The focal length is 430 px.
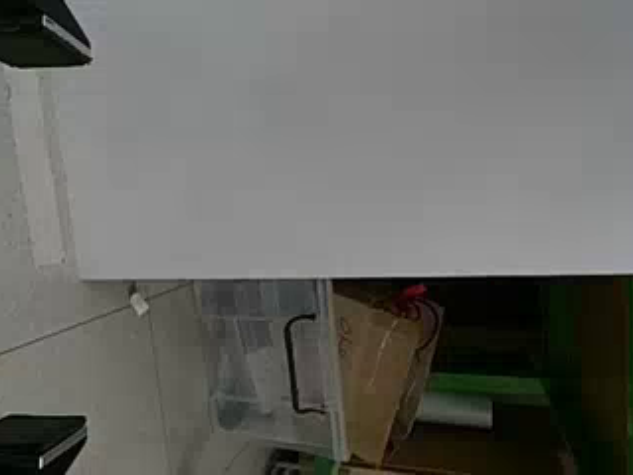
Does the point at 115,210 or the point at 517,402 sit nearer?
the point at 115,210

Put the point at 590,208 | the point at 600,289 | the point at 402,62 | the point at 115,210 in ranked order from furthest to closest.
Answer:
the point at 600,289, the point at 115,210, the point at 402,62, the point at 590,208

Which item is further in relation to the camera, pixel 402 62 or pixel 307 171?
pixel 307 171

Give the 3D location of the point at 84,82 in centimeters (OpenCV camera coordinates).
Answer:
(-31.5, -21.0, 56.8)

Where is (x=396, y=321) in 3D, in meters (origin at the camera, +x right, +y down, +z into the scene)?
(0.149, 0.158, 0.802)

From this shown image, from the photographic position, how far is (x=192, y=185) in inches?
20.95

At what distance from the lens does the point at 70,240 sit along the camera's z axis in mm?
612

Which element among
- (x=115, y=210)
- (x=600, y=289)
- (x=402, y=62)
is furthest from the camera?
(x=600, y=289)

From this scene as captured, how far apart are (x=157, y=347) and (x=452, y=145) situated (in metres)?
0.640

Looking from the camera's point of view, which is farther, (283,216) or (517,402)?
(517,402)

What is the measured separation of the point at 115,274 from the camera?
0.596m

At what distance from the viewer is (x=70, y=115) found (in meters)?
0.583

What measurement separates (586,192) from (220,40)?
0.420 m

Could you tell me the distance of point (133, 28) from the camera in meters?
0.535

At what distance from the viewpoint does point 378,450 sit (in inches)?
32.88

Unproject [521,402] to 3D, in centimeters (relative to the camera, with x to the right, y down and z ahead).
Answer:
(61.3, 49.7, 128.2)

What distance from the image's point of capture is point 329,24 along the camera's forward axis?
453 mm

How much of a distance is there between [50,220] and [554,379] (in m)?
1.129

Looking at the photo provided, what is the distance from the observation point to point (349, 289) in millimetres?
859

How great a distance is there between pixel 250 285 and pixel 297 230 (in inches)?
16.05

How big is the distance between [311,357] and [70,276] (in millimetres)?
454

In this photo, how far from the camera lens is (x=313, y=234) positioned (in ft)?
1.599

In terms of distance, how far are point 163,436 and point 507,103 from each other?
0.788 m
